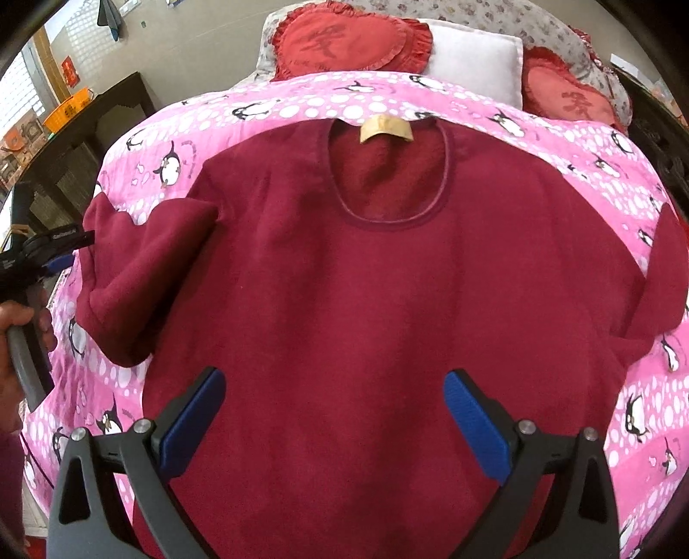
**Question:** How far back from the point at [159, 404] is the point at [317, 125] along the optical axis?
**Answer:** roughly 0.044 meters

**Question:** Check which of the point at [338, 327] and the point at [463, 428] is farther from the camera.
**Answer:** the point at [338, 327]

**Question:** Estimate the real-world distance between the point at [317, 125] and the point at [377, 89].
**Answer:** roughly 0.131 meters

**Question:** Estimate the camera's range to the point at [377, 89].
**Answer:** roughly 0.237 meters

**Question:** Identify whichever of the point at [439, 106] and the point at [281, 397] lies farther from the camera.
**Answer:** the point at [439, 106]

